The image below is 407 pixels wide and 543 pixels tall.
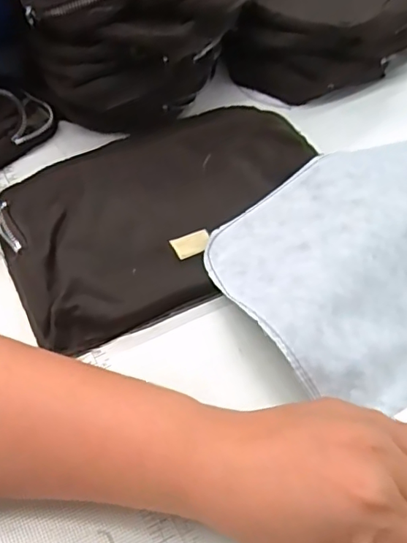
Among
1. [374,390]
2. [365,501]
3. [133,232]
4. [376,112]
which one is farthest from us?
[376,112]

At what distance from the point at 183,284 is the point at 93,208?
0.295 ft

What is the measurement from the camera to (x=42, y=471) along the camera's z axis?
248 mm

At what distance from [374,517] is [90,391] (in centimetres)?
14.2

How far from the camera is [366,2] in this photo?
469mm

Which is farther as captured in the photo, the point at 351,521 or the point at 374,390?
the point at 374,390

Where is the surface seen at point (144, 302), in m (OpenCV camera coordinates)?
(-0.039, 0.021, 0.350)

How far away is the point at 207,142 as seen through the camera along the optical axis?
1.468ft

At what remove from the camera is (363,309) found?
12.81 inches

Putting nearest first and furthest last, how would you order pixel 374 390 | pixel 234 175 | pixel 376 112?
1. pixel 374 390
2. pixel 234 175
3. pixel 376 112

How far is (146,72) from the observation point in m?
0.425

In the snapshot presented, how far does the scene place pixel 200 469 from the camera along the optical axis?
24.2 centimetres

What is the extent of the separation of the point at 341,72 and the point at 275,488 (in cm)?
37.9

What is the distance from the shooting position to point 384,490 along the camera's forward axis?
22.9cm

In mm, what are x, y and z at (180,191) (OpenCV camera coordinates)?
(-18, -59, 412)

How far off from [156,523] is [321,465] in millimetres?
102

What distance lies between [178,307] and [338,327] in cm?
10.5

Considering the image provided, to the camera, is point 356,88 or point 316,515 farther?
point 356,88

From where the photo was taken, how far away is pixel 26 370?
26.5 centimetres

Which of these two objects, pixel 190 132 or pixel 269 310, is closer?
pixel 269 310

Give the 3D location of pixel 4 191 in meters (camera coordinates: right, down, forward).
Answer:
(-0.157, -0.063, 0.421)

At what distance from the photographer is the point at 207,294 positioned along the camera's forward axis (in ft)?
1.174

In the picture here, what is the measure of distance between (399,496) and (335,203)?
0.666ft
